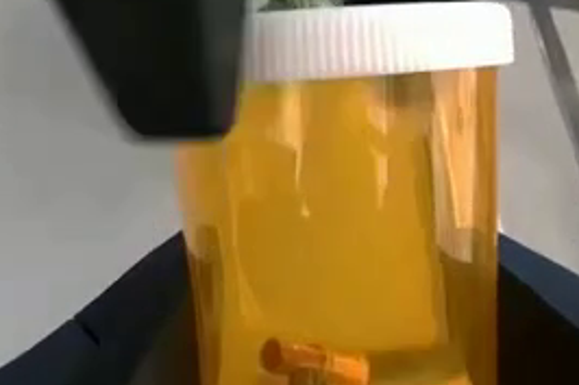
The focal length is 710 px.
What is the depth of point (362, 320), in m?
0.080
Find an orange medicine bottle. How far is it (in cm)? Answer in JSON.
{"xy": [347, 301], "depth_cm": 8.0}
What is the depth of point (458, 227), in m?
0.080
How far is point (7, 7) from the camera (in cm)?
46.8
